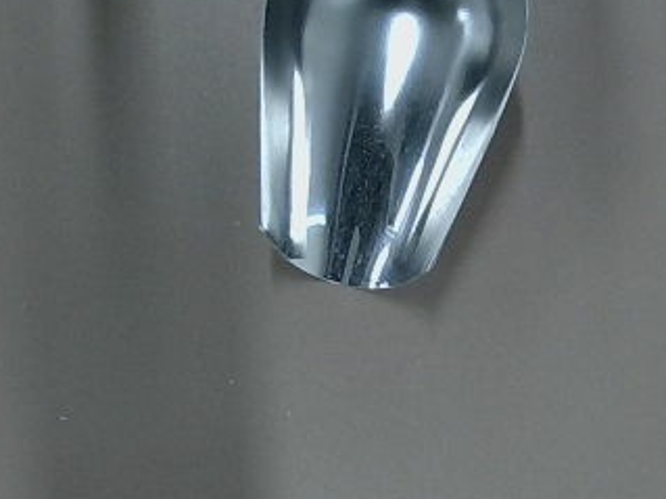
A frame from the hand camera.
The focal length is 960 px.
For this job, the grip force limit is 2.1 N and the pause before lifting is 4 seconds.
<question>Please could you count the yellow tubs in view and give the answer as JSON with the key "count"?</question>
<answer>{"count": 0}</answer>
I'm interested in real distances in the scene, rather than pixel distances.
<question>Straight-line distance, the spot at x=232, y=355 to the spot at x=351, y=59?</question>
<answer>approximately 4.8 inches</answer>
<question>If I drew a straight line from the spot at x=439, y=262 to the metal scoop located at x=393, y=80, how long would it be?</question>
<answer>approximately 2.8 inches</answer>
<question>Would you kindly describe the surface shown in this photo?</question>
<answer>It is a plain, smooth-looking grey surface with a few tiny pale specks.</answer>
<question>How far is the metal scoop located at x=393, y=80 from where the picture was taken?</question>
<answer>approximately 14.1 inches</answer>
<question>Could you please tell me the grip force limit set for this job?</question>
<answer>2.1 N</answer>
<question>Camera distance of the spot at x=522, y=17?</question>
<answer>approximately 13.6 inches</answer>
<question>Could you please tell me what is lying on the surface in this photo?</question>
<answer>A shiny, curved metal object that looks like a scoop is lying on the surface.</answer>
